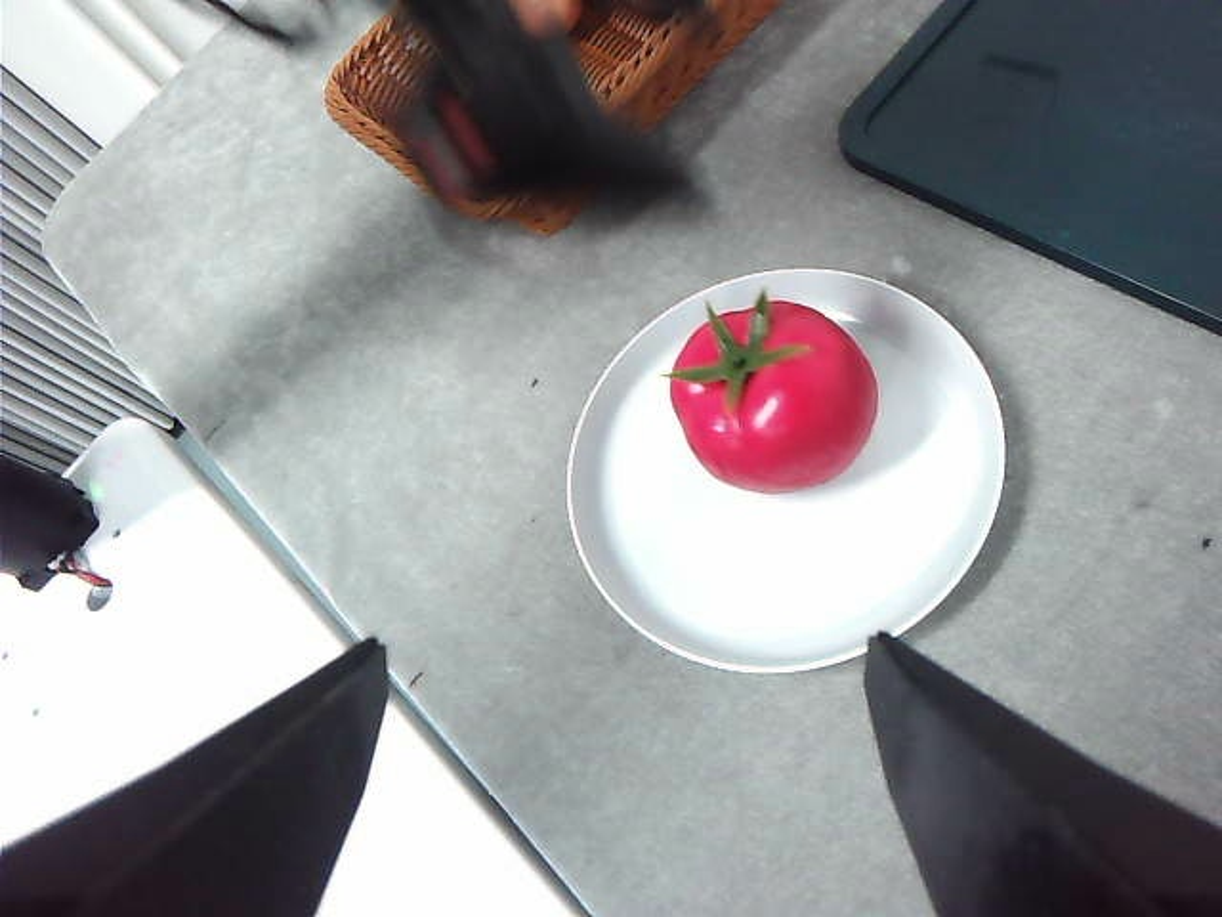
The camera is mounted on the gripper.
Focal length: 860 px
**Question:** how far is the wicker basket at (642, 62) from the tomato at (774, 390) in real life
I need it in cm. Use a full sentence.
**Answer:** Going straight from the tomato at (774, 390) to the wicker basket at (642, 62) covers 20.2 cm.

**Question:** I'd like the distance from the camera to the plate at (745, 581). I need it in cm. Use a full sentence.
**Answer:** The estimated depth of the plate at (745, 581) from the camera is 36.4 cm.

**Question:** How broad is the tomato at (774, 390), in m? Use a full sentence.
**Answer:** To grasp the tomato at (774, 390), the gripper must open about 0.082 m.

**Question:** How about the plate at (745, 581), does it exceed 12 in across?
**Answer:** no

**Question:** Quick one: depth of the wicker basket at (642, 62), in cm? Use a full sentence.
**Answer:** Measured from the camera, the wicker basket at (642, 62) is 42.2 cm away.

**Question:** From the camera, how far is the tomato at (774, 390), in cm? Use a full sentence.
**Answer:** The z-distance from the camera to the tomato at (774, 390) is 32.1 cm.

